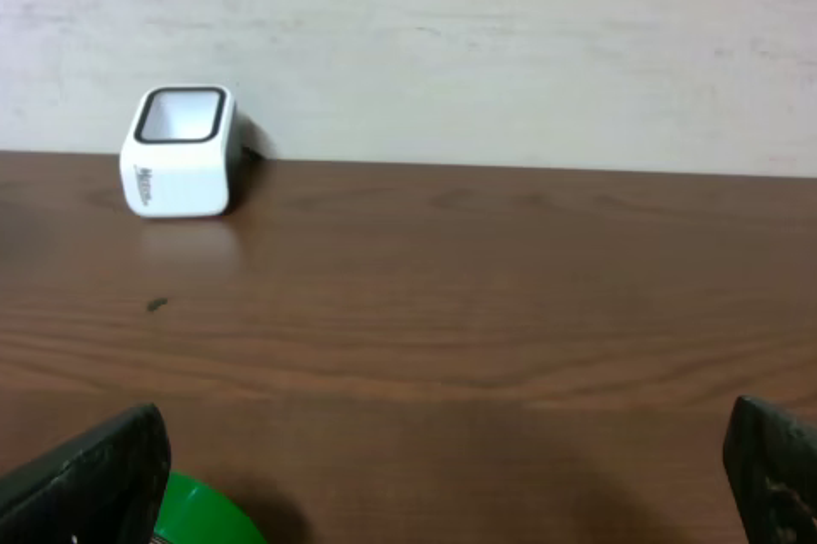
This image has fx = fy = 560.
Question: What translation, sideways and vertical only, points the jaws at the green-lidded jar near (204, 526)? [centimetres]
Answer: Left by 8 centimeters, down by 10 centimeters

Question: How much more must the gripper move forward for its fingers to be level with the green-lidded jar near (204, 526)? [centimetres]
Answer: 6 centimeters

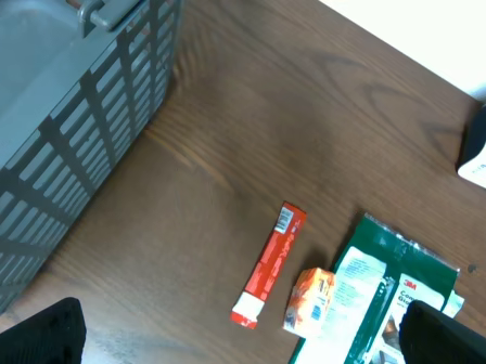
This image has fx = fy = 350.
Question: What translation, sideways and vertical only, points the jaws at the grey slatted plastic basket near (15, 139)? [centimetres]
Answer: Left by 12 centimeters, up by 2 centimeters

Question: How much more must the gripper move forward for its fingers to be level with the grey slatted plastic basket near (15, 139)? [centimetres]
Answer: 11 centimeters

